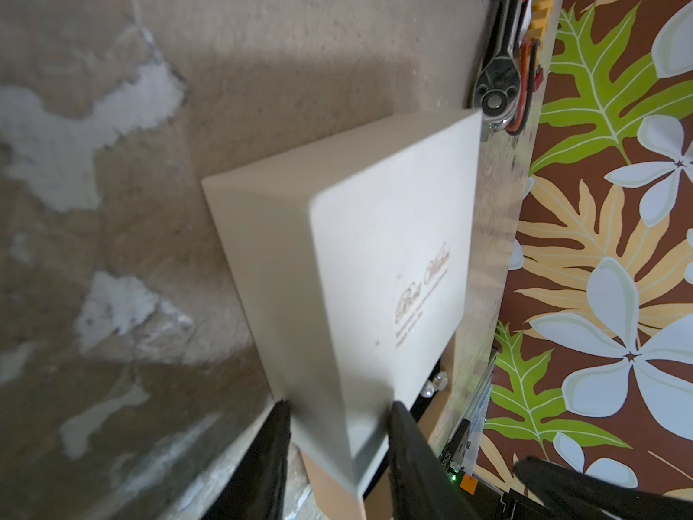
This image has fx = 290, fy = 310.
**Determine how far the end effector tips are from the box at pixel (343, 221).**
around 7.0 cm

